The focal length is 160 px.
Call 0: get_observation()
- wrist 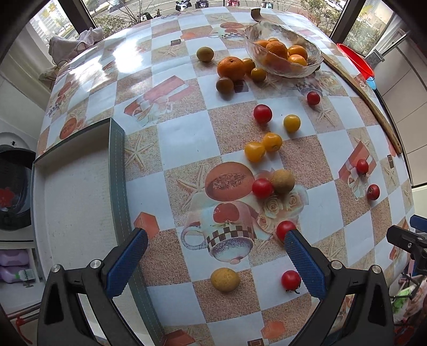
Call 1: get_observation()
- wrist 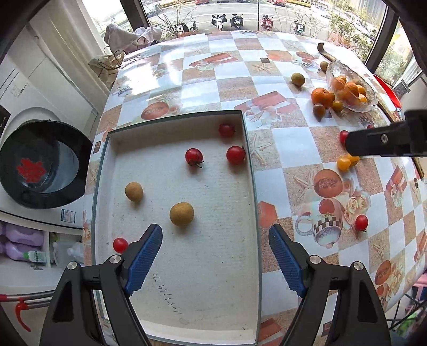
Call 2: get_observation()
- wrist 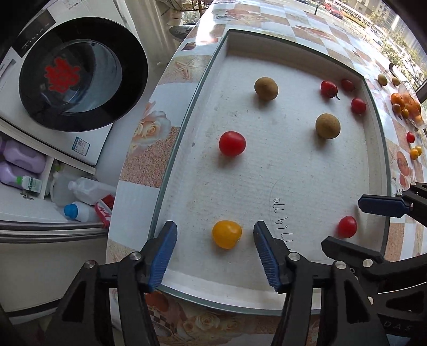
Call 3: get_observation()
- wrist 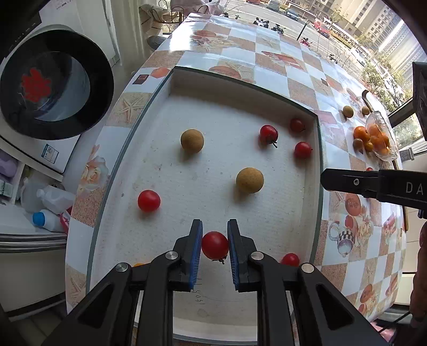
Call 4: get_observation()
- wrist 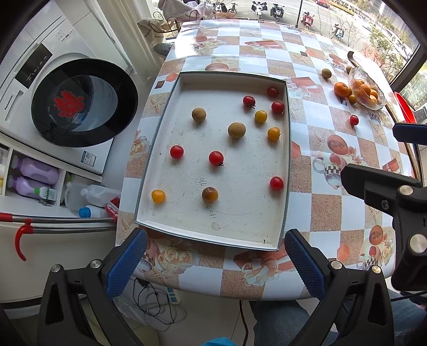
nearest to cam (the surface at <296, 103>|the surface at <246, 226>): surface at <246, 226>
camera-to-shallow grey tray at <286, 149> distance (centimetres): 23.3
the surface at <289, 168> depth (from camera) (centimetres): 21.6
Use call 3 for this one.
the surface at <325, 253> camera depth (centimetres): 17.3
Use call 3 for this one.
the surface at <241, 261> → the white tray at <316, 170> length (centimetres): 15.3
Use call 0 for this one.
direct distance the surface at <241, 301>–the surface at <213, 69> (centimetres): 30.9
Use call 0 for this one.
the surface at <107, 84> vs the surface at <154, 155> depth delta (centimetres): 2.9
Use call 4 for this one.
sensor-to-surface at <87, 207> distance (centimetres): 63.1
